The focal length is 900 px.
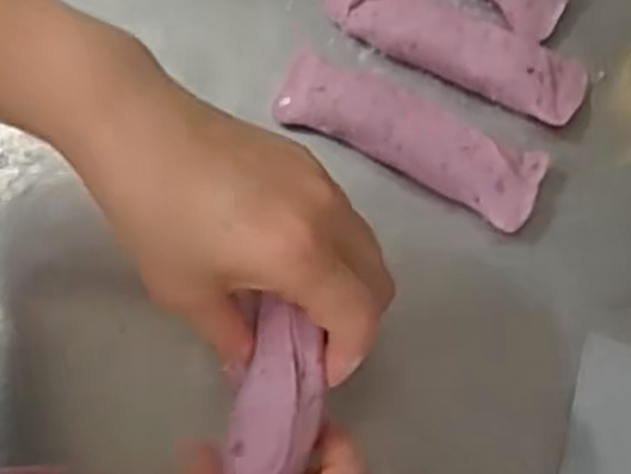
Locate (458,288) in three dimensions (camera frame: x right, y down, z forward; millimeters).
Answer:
(83, 29, 519)

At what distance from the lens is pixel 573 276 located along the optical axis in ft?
1.630

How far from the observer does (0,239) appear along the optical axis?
0.625 meters

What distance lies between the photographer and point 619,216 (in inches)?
19.60

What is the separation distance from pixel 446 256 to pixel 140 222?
252mm

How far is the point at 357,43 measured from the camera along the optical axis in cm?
52.5

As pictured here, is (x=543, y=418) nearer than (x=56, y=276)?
Yes

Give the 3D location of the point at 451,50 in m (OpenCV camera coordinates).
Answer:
(0.076, -0.104, 0.497)

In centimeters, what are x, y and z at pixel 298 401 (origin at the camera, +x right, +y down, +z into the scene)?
(-0.6, 6.3, 35.0)

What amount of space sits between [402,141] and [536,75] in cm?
8.6

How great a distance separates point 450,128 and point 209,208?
207mm

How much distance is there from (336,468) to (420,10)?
0.879ft

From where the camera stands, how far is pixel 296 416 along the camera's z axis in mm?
350

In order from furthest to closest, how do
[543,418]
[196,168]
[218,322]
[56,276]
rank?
[56,276], [543,418], [218,322], [196,168]

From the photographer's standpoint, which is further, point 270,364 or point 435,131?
point 435,131

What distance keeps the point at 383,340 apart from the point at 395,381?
25mm

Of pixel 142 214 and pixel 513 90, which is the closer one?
pixel 142 214

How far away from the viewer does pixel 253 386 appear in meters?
0.354

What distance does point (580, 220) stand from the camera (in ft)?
1.647

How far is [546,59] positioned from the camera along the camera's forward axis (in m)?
0.500

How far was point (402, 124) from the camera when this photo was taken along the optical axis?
47.9 centimetres

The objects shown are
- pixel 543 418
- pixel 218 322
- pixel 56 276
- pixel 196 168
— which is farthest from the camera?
pixel 56 276
